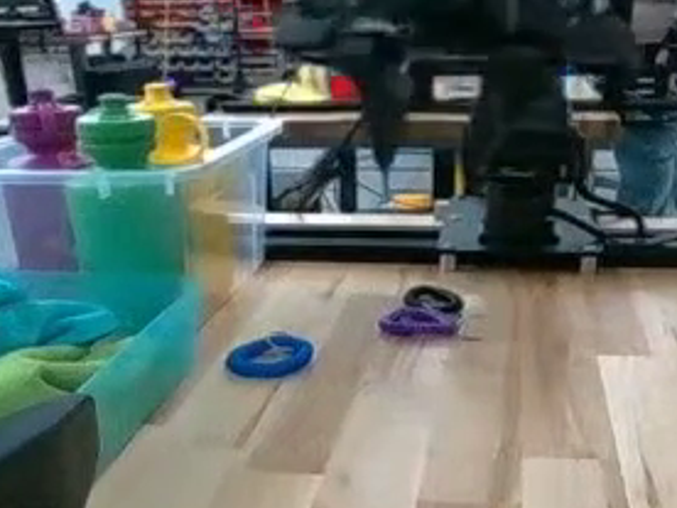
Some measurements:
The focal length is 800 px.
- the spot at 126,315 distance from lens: 590 millimeters
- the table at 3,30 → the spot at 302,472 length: 3948 millimeters
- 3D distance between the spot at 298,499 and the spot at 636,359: 283 millimeters
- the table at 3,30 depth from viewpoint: 3860 millimeters
